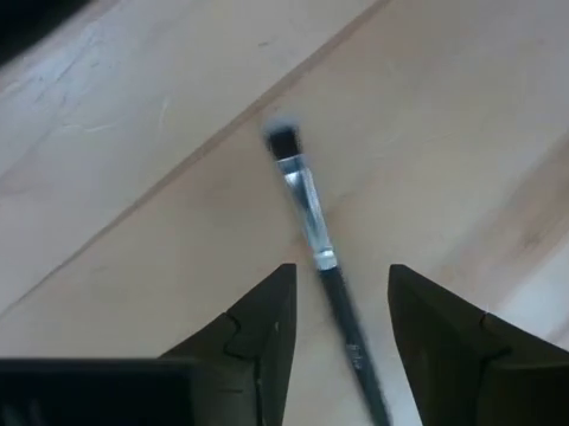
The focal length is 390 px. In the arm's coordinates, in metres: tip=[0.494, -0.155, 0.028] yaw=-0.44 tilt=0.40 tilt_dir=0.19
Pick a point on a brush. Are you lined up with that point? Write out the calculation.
Brush: at (280, 129)
Going straight down, the gripper lands at: (316, 263)
Offset right in the picture ≈ -0.012 m
Offset up in the picture ≈ 0.045 m
Picture right, in the arm's axes = (cos(yaw), sin(yaw)) = (cos(-0.44), sin(-0.44)) = (0.905, -0.426)
Picture up, in the arm's axes = (-sin(yaw), cos(yaw)) = (0.426, 0.905)
Move = offset right · picture right + offset up · picture up = -0.012 · (0.905, -0.426) + 0.045 · (0.426, 0.905) = (0.008, 0.046) m
Target = tip + move = (0.494, -0.155) + (0.008, 0.046) = (0.502, -0.109) m
Distance to move = √(0.008² + 0.046²) = 0.047 m
Lined up (within 0.02 m)? 0.047 ≥ 0.02, so no
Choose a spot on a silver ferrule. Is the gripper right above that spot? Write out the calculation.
Silver ferrule: at (293, 167)
Going straight down, the gripper lands at: (316, 263)
Offset right in the picture ≈ -0.008 m
Offset up in the picture ≈ 0.033 m
Picture right, in the arm's axes = (cos(yaw), sin(yaw)) = (cos(-0.44), sin(-0.44)) = (0.905, -0.426)
Picture up, in the arm's axes = (-sin(yaw), cos(yaw)) = (0.426, 0.905)
Move = offset right · picture right + offset up · picture up = -0.008 · (0.905, -0.426) + 0.033 · (0.426, 0.905) = (0.007, 0.033) m
Target = tip + move = (0.494, -0.155) + (0.007, 0.033) = (0.501, -0.122) m
Distance to move = √(0.007² + 0.033²) = 0.034 m
Lined up (within 0.02 m)? 0.034 ≥ 0.02, so no
